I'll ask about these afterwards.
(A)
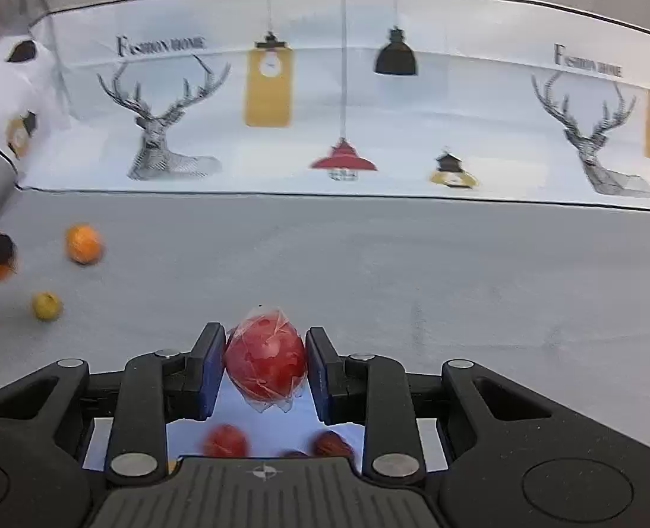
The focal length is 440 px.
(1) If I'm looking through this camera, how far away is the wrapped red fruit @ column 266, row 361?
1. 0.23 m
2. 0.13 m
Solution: 2. 0.13 m
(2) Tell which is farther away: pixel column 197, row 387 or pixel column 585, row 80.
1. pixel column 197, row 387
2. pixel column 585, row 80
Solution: 2. pixel column 585, row 80
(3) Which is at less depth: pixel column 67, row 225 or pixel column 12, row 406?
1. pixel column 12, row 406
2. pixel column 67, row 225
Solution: 1. pixel column 12, row 406
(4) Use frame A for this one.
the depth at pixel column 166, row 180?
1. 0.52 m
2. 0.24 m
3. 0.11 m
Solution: 1. 0.52 m
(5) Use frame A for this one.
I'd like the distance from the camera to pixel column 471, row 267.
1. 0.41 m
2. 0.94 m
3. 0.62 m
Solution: 1. 0.41 m
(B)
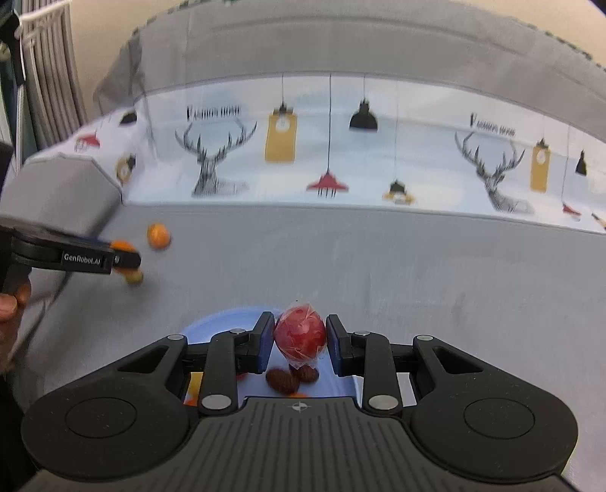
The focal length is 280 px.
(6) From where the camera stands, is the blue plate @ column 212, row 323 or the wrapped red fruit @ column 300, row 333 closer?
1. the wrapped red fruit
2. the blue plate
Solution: 1. the wrapped red fruit
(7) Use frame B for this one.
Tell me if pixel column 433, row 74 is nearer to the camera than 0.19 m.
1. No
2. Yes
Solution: 1. No
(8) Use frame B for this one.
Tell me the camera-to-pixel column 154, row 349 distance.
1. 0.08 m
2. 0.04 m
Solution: 1. 0.08 m
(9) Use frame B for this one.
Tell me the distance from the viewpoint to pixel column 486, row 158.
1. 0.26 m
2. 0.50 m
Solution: 2. 0.50 m
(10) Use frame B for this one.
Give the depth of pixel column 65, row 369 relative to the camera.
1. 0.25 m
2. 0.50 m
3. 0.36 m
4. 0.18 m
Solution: 1. 0.25 m
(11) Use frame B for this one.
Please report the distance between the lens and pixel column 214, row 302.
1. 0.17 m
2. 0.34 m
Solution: 2. 0.34 m
